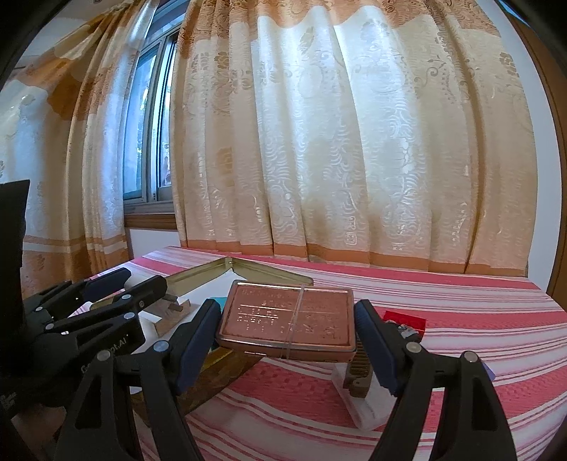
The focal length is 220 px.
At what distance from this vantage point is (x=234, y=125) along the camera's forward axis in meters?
0.484

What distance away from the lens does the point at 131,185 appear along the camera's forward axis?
0.918 meters

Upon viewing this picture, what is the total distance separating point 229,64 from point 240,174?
329 millimetres

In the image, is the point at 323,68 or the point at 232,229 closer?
the point at 323,68

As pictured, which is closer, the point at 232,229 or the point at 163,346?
the point at 163,346

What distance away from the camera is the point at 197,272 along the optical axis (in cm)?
36.8

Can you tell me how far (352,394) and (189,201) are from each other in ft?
2.088

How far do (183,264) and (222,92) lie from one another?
48.7cm

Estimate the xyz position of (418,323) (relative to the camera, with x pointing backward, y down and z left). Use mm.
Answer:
(-236, 104, -175)

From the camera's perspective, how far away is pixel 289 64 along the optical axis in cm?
44.2

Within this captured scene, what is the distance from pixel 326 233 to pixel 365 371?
387mm

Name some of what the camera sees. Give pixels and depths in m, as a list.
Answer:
- tray (198,277): 0.370 m
- flat copper tin (288,317): 0.111 m
- red block (404,317): 0.254 m

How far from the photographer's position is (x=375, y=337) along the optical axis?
8.5cm

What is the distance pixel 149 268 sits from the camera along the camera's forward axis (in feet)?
1.572

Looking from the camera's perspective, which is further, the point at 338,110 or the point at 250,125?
the point at 250,125

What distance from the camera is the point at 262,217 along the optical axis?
1.803ft

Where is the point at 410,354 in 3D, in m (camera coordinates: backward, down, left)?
(-0.067, 0.042, -0.048)

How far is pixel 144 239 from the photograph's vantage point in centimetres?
82.4
